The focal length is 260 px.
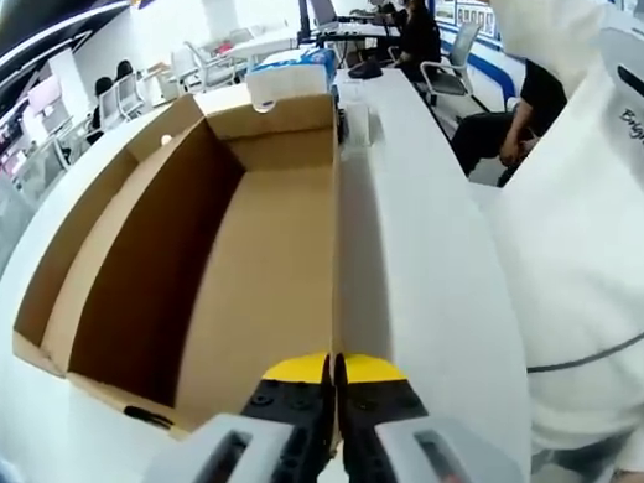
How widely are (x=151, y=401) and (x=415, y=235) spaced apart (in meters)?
0.256

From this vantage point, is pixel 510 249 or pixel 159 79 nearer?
pixel 510 249

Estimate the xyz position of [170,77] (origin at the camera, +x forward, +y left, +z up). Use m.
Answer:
(2.807, 2.280, 2.425)

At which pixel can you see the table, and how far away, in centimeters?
[409,237], 22.9 centimeters

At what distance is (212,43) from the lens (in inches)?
124.01

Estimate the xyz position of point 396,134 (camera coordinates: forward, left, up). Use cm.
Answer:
(35.0, -11.0, 15.8)

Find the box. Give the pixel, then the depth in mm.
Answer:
[248, 249], 239 mm

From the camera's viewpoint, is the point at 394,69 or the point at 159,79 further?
the point at 159,79

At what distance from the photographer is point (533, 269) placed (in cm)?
17.5

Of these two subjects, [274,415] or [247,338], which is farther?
[247,338]

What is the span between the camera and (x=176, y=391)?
155 millimetres

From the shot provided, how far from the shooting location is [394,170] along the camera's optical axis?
0.294 metres

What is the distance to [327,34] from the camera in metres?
0.587

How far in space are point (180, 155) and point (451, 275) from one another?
0.273m

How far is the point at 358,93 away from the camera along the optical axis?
0.478 meters

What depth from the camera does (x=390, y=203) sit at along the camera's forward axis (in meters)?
0.259

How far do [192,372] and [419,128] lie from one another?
42.5cm

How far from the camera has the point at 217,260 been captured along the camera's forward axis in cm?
23.5
